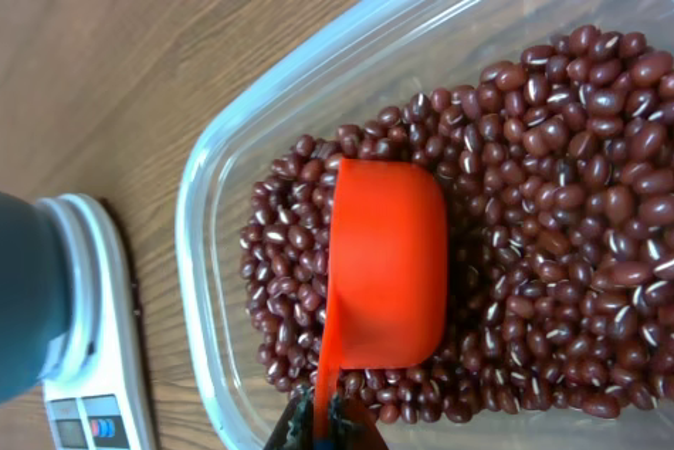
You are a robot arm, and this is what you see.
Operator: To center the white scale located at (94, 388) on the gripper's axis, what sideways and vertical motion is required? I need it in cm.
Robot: 17.9 centimetres to the left, 15.8 centimetres down.
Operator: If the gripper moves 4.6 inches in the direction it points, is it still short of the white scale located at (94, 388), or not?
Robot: yes
